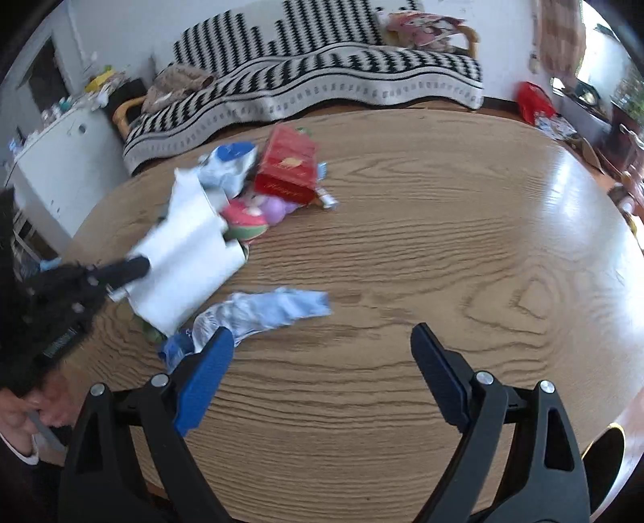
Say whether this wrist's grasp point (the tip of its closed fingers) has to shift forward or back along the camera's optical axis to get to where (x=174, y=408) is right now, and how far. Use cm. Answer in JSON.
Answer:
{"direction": "back", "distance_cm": 7.1}

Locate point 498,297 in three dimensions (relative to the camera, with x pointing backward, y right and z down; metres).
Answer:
(-0.159, 0.138, 0.027)

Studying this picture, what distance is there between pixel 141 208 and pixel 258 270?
31.2cm

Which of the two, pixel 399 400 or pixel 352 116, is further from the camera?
pixel 352 116

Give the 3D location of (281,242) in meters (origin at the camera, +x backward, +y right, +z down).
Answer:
(-0.230, -0.040, -0.020)

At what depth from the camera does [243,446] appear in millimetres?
129

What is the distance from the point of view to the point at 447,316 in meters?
0.16

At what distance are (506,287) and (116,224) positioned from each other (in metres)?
0.58

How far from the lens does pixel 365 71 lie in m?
0.67

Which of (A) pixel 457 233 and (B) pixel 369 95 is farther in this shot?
(B) pixel 369 95

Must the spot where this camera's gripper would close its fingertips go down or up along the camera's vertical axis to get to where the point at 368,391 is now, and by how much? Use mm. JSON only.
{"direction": "down", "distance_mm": 46}

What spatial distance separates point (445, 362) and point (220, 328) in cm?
9.6

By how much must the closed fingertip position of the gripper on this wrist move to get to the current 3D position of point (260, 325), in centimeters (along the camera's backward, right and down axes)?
(-3.6, -4.5, 0.7)

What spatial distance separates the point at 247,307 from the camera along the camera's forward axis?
0.16 meters

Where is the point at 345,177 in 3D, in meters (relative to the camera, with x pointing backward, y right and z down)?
(-0.272, 0.026, -0.099)

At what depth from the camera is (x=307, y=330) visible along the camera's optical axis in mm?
175

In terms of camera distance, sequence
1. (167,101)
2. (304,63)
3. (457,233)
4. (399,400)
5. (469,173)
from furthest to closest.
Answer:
(167,101), (304,63), (469,173), (457,233), (399,400)

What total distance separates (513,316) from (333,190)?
0.709 ft

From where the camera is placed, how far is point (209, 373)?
0.08 m

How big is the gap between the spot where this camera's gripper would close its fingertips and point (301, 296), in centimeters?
5.1

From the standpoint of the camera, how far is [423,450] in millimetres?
111

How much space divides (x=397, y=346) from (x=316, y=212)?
0.15 m

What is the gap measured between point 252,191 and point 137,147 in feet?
3.55

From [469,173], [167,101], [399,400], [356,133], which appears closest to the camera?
[399,400]

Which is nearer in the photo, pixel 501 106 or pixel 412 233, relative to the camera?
pixel 412 233

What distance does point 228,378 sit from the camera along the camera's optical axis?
16.1cm

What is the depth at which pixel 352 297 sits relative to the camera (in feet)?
0.60
